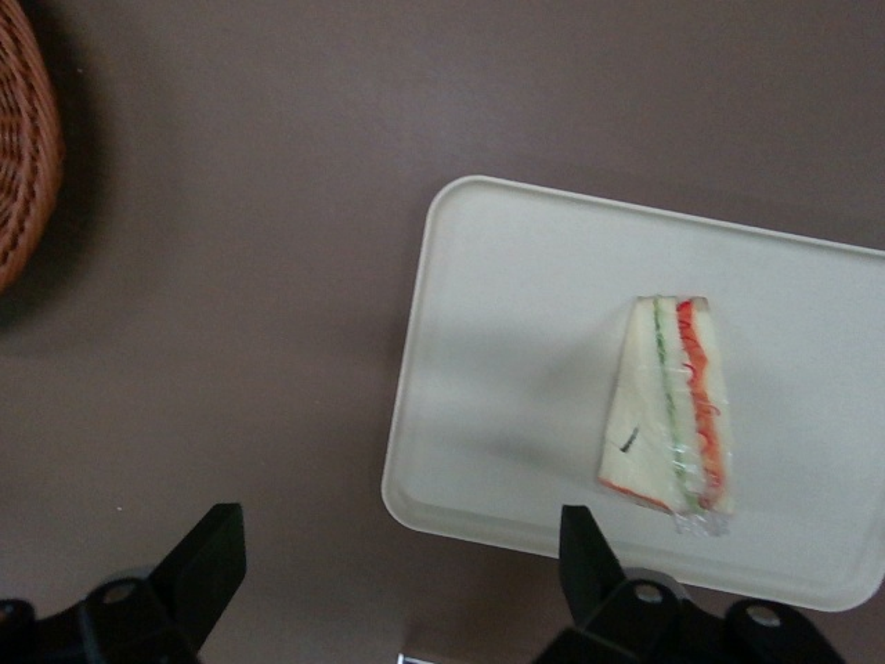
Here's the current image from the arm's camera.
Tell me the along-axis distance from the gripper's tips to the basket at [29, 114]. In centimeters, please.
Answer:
19.3 centimeters.
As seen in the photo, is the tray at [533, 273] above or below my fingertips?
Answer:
Above.
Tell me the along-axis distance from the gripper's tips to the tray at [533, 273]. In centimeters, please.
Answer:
22.5 centimeters.
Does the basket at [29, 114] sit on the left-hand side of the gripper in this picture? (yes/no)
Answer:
Yes.
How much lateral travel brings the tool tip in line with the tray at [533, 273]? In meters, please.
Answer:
Right 0.074 meters.
